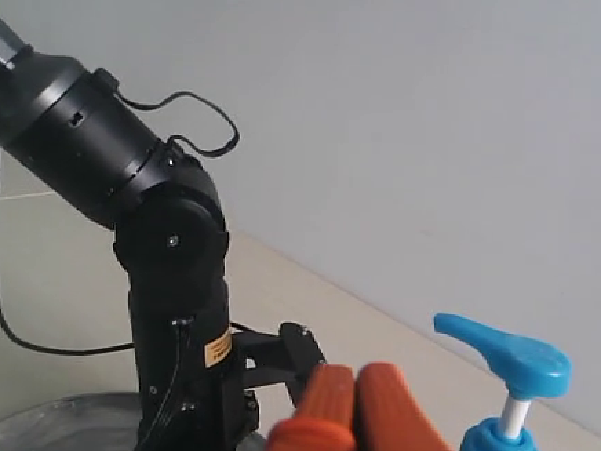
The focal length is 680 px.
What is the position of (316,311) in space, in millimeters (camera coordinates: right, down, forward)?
(19, 100, 795)

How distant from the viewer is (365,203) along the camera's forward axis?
0.792 m

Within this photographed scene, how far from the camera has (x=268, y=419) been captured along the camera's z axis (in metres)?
0.605

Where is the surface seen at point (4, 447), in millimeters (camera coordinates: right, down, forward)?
(-215, 162, 516)

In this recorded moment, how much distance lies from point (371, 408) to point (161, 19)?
0.911 meters

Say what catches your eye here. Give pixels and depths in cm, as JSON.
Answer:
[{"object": "pale wall", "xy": [461, 90], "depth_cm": 67.6}]

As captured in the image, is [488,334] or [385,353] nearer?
[488,334]

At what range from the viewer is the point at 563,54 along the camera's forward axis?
604mm

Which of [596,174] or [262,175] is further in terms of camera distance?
[262,175]

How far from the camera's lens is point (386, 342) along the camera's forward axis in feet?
2.479

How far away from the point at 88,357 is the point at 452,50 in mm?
456

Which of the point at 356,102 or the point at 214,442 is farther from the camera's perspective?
the point at 356,102

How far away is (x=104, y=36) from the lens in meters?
1.022

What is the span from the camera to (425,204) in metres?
0.739

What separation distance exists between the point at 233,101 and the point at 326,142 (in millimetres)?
155

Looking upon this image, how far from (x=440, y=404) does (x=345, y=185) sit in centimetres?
27.7

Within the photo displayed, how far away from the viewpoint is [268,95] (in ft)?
2.780

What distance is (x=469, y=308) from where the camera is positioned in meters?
0.736
